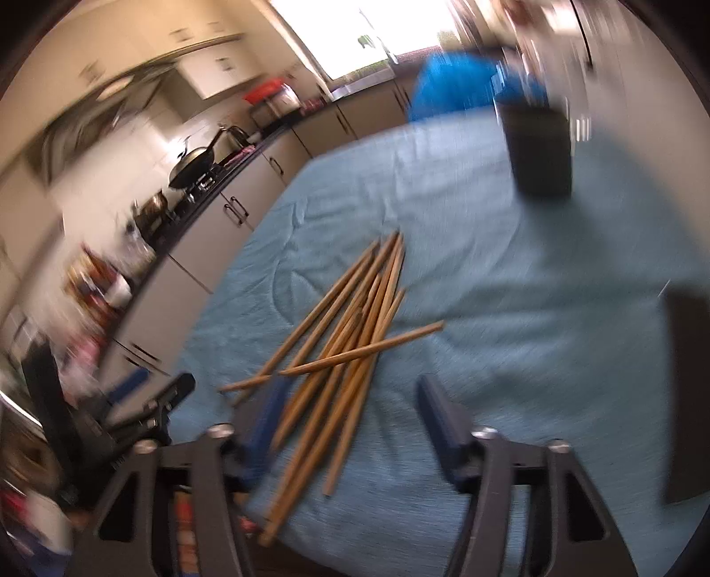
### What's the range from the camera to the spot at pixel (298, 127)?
From the viewpoint of this photo, the spot at pixel (298, 127) is 56.8 in away.

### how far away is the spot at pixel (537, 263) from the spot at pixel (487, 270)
The distance separating the spot at pixel (487, 270) and the spot at pixel (537, 263) is roughly 2.0 in.

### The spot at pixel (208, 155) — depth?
In this image, the depth of the spot at pixel (208, 155) is roughly 45.4 in.

